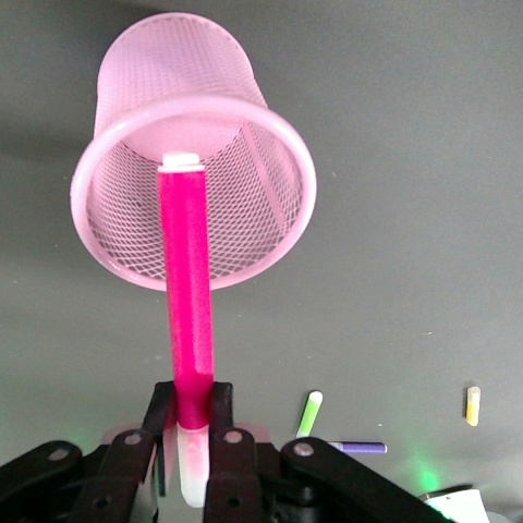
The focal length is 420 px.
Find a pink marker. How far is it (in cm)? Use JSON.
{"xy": [180, 173], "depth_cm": 11.6}
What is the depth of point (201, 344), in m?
0.136
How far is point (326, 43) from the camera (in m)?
0.207
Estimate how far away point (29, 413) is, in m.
0.429
